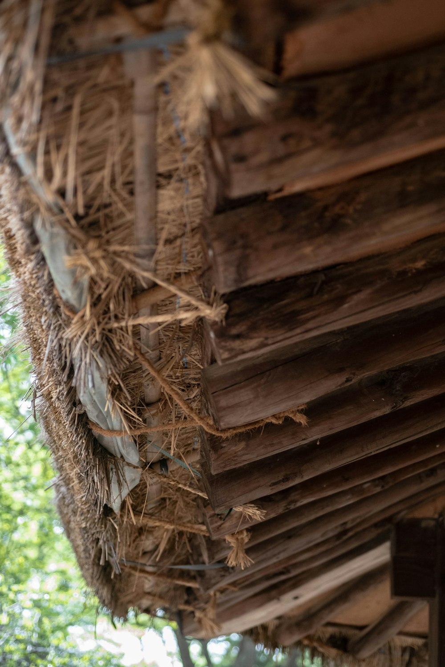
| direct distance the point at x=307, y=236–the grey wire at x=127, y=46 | 51 centimeters |
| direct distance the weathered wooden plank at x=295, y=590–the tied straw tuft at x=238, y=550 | 86 centimeters |
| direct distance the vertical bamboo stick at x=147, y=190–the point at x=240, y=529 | 107 centimeters |
